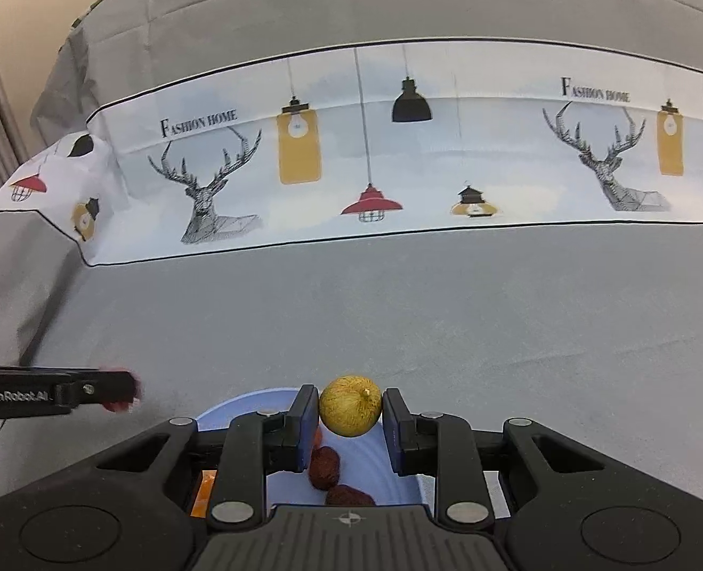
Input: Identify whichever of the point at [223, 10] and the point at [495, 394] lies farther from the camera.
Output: point at [223, 10]
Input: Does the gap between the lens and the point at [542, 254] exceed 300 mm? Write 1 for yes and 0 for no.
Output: 1
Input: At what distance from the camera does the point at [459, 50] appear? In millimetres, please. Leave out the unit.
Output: 481
